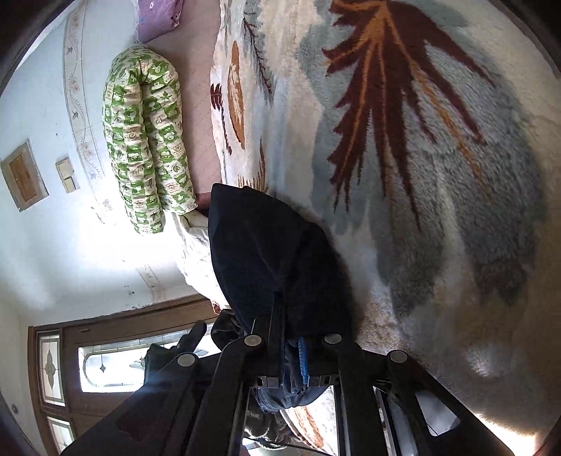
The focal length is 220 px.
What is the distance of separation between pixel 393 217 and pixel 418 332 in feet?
0.14

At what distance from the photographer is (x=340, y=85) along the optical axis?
0.07 metres

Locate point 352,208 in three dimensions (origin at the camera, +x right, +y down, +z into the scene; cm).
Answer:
(2.9, -1.5, 9.3)

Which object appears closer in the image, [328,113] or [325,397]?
[328,113]

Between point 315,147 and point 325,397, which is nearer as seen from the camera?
point 315,147

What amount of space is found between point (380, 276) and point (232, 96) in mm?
307

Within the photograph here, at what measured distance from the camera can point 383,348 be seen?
84mm

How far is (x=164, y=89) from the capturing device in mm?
317

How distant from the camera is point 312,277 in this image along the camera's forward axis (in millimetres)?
110

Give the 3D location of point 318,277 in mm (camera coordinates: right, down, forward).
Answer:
(17, 19, 110)

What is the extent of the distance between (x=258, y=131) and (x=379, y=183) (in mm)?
160

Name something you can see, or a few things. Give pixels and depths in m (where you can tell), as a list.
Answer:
- pants (267, 253)
- green patterned bolster (147, 140): 0.399 m

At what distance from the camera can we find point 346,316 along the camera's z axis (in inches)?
4.08

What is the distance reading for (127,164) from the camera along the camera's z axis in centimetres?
36.8

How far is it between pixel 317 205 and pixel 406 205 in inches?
2.51

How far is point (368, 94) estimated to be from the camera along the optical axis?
0.06 meters

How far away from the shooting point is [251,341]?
0.08 metres

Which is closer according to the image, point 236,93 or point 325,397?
point 325,397
